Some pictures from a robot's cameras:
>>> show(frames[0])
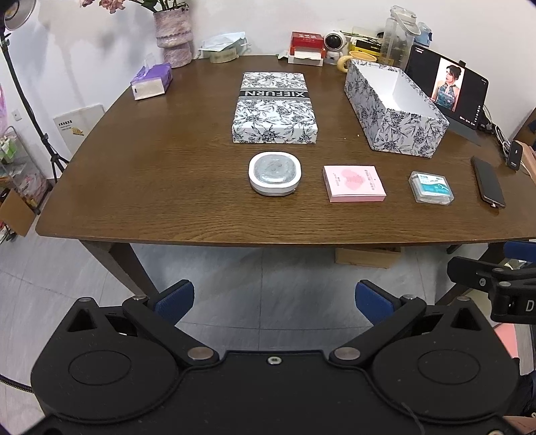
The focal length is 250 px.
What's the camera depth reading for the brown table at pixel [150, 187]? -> Around 410 mm
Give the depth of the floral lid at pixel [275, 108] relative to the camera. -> Around 488 mm
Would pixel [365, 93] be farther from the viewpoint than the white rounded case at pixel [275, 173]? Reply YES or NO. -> YES
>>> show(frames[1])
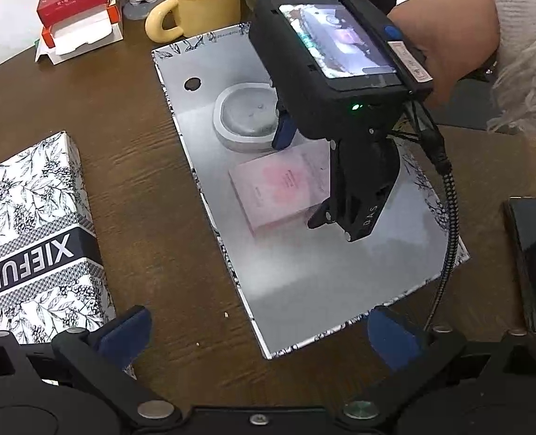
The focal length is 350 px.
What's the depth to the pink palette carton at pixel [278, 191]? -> Around 330 mm
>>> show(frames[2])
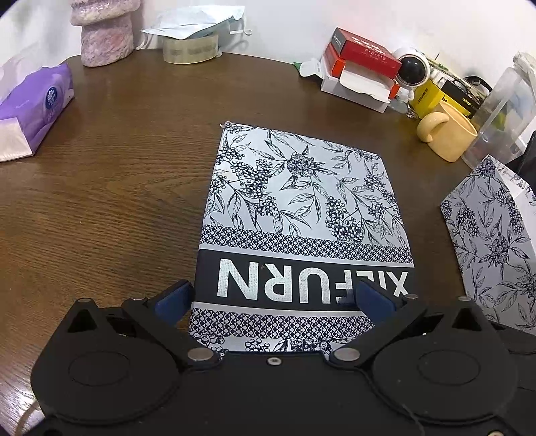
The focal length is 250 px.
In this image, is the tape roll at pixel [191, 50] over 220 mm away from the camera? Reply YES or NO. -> YES
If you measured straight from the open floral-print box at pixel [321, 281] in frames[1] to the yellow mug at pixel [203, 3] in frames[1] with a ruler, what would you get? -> Around 372 mm
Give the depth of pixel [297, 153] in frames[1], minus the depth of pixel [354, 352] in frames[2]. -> 281 mm
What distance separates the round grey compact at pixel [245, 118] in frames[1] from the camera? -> Around 354 mm
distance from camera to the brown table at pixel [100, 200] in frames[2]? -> Around 210 mm
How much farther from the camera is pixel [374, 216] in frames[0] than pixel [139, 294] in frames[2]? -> 208 mm
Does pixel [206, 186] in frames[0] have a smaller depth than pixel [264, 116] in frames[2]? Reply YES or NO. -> NO
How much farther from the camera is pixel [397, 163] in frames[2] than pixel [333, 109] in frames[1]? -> 208 mm
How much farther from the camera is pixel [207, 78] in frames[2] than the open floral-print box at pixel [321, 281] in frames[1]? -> 60 mm
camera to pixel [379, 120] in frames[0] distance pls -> Around 424 mm
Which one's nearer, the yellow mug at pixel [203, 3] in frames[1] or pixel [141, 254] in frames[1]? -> Pixel [141, 254] in frames[1]
